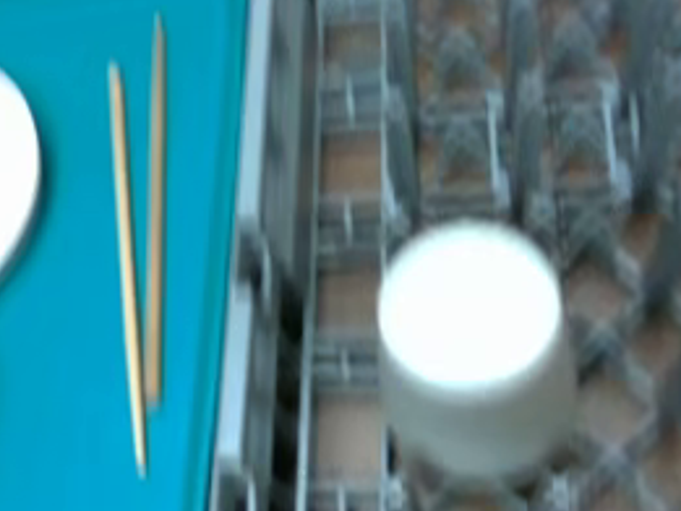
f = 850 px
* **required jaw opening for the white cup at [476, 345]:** 57 millimetres
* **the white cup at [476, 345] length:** 90 millimetres
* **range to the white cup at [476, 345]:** 254 millimetres
